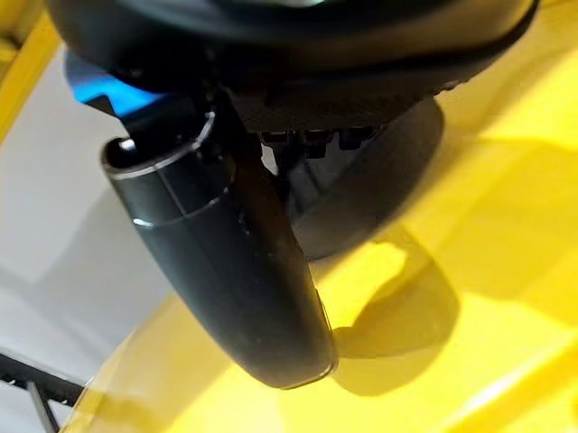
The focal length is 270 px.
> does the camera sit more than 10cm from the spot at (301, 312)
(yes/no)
no
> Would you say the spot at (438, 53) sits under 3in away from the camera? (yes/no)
yes
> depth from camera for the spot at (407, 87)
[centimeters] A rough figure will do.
~6cm
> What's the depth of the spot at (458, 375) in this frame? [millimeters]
~109mm
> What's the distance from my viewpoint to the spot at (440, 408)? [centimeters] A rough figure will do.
~11cm
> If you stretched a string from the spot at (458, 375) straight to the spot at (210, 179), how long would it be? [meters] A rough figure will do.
~0.12m
